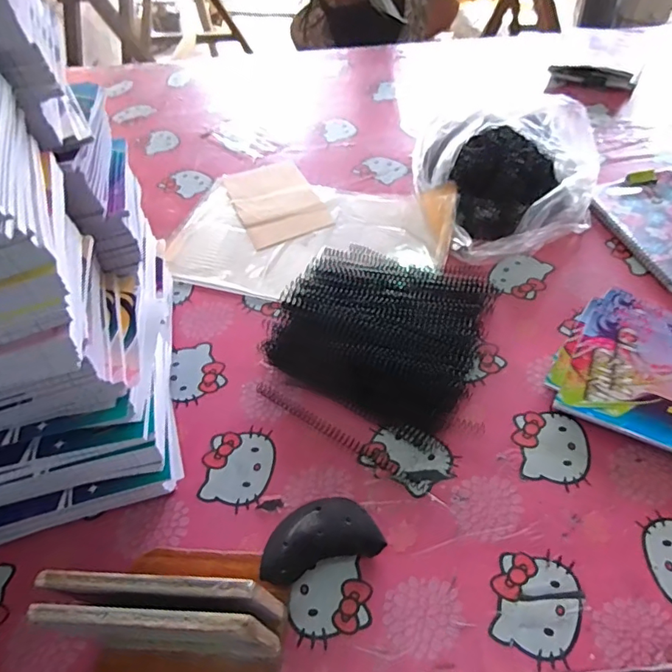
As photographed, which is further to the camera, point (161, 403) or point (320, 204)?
point (320, 204)

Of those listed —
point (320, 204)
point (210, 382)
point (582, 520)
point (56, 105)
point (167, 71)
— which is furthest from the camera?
point (167, 71)

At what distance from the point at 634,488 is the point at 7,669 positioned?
22.61 inches

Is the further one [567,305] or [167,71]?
[167,71]

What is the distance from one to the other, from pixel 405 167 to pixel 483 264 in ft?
0.865

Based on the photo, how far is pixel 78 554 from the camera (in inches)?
17.68

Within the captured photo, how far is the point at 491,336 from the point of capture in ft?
1.836

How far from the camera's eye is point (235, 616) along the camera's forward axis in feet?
0.981

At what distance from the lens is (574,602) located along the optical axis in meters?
0.369

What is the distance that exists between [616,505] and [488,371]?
18.7cm

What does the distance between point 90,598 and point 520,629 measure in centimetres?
32.4

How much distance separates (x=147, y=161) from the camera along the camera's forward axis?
0.894 metres

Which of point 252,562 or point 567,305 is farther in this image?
point 567,305

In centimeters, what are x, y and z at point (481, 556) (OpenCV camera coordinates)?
(13.1, 19.8, 40.4)

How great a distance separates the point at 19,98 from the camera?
1.215 feet

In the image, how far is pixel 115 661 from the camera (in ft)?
1.264

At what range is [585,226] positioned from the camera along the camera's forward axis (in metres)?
0.655

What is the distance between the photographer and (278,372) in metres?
0.558

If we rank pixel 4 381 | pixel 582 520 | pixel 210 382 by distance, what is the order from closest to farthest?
1. pixel 4 381
2. pixel 582 520
3. pixel 210 382

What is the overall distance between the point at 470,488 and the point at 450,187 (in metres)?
0.436

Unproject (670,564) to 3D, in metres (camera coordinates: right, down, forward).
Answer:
(0.291, 0.198, 0.376)

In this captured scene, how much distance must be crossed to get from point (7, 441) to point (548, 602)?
18.42 inches

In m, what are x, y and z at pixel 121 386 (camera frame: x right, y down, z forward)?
(-0.178, 0.044, 0.416)
